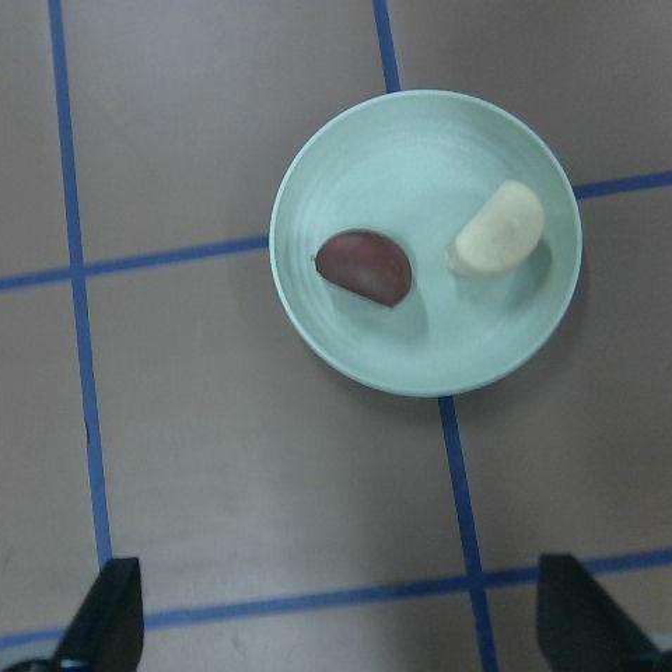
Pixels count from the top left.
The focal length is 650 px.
Query: Could you estimate how far the plate @ (408, 164) is from the fingertips of the gripper?
Result: Approx. 0.345 m
